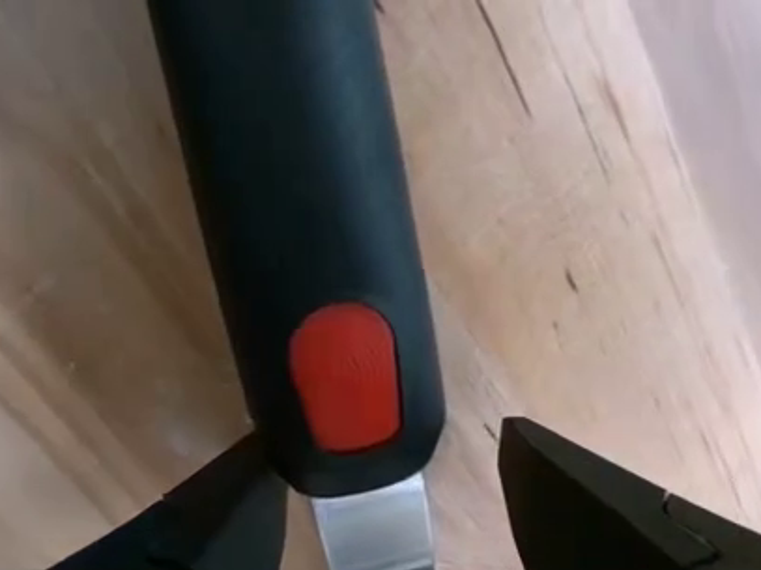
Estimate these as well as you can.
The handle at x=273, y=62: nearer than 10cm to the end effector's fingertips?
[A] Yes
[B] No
[A] Yes

